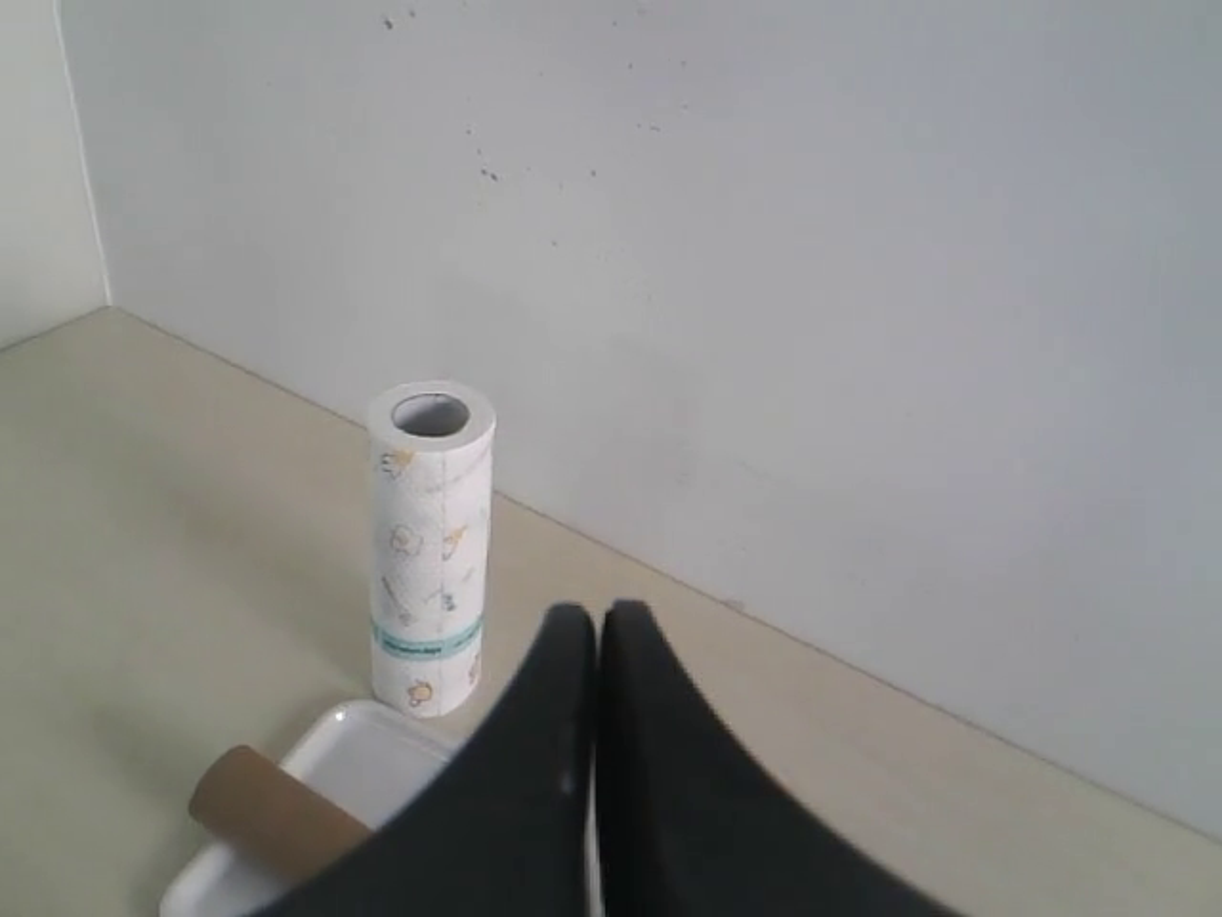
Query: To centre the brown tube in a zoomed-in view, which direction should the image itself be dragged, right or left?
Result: Right.
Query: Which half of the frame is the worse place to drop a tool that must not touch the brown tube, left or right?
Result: Left.
